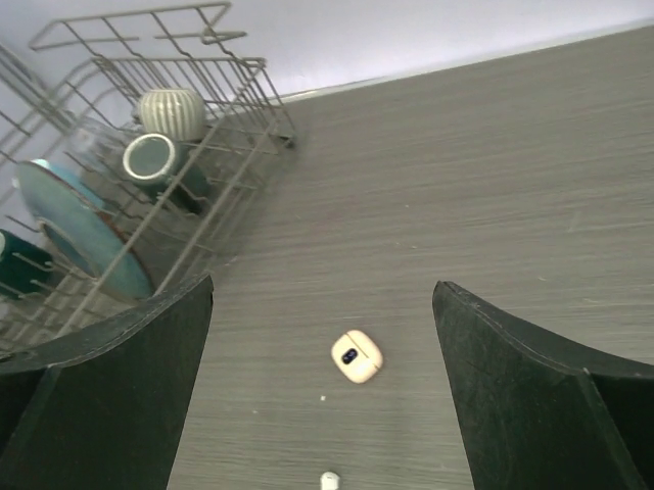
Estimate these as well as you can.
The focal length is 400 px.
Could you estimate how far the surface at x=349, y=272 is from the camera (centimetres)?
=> 49.7
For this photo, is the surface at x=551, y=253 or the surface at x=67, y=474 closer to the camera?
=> surface at x=67, y=474
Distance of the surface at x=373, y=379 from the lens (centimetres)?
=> 42.0
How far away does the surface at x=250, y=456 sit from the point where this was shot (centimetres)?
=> 41.7
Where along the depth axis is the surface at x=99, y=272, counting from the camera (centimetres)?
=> 45.0
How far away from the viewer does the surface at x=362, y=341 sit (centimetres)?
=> 42.3
